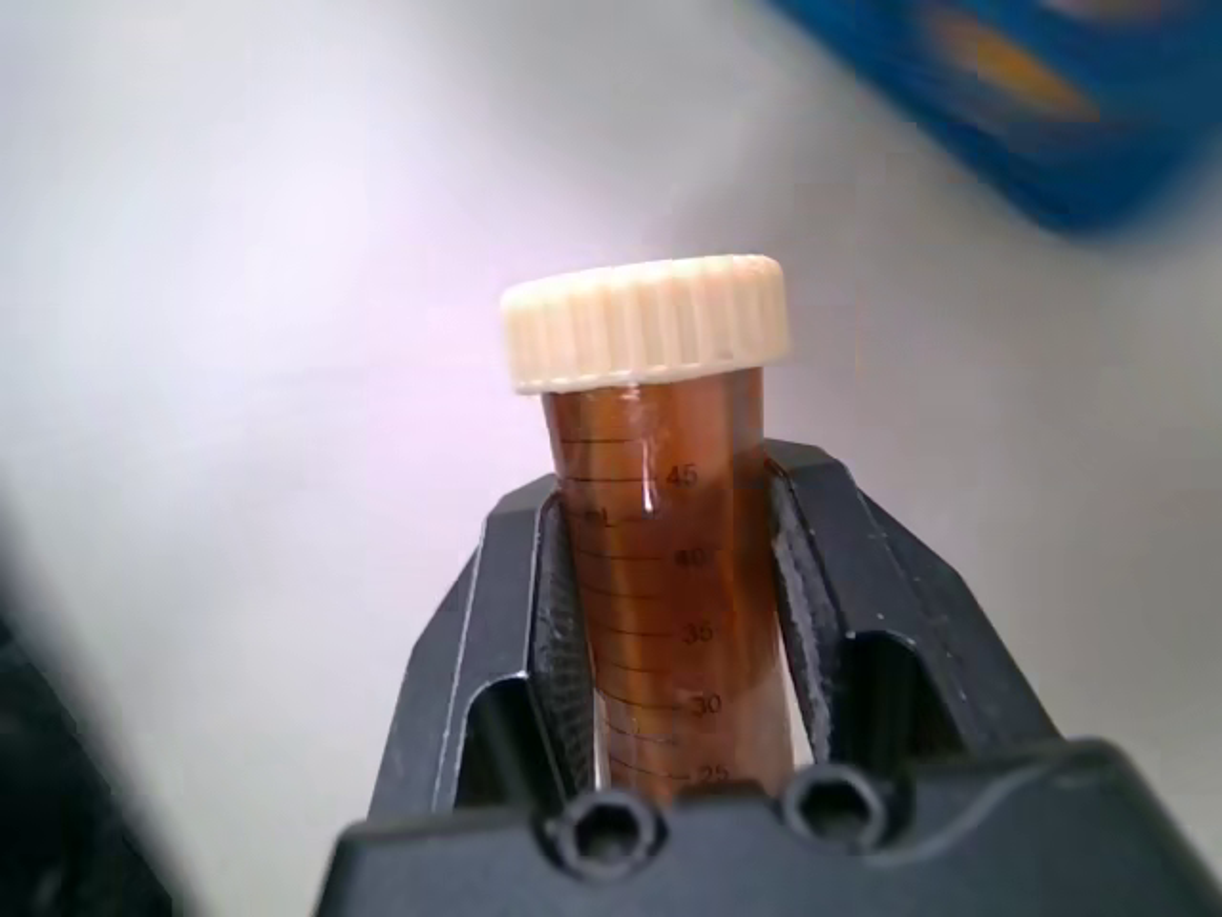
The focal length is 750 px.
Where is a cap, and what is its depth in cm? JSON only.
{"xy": [694, 316], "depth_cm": 7.6}
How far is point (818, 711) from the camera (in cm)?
6.9
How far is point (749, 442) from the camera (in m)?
0.083
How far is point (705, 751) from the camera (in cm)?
8.6
